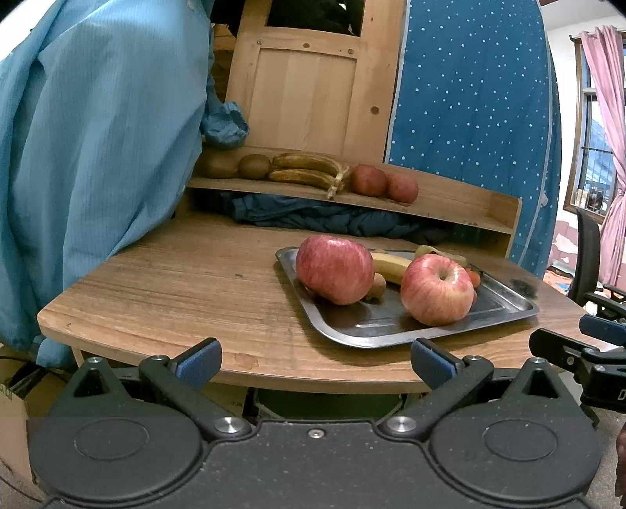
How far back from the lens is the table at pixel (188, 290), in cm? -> 25.5 centimeters.
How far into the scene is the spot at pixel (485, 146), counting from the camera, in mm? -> 567 millimeters.
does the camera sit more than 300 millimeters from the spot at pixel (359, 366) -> No.
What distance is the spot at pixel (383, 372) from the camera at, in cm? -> 19.0 centimeters.
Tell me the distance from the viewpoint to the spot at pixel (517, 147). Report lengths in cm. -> 54.6 centimeters.
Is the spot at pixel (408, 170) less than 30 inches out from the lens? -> Yes.
